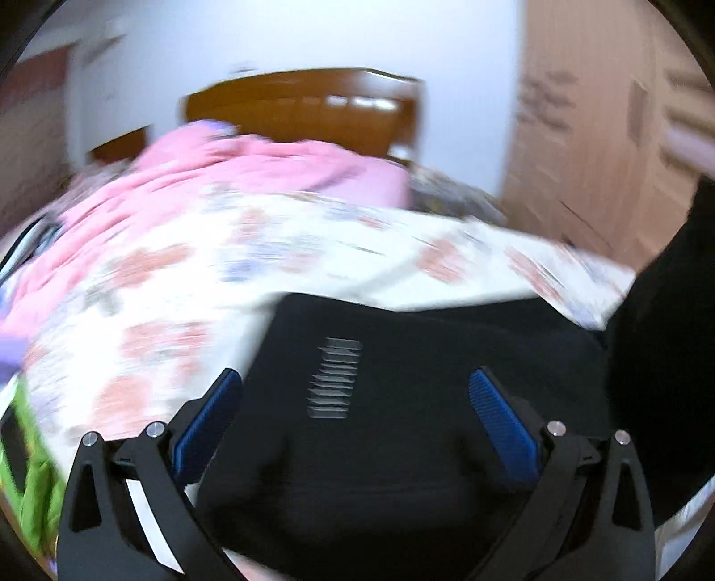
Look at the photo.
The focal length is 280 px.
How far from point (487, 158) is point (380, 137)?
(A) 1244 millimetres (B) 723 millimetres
(B)
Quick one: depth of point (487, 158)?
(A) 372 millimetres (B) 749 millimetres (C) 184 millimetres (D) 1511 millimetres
(D)
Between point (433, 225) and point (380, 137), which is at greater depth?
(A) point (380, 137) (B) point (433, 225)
(A)
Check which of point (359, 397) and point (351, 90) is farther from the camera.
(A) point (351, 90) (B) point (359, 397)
(A)
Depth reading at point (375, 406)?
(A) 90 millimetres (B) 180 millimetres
(B)
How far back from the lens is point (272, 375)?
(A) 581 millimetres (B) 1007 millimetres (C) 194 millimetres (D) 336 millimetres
(C)
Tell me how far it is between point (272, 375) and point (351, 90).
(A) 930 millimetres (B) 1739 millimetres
(B)
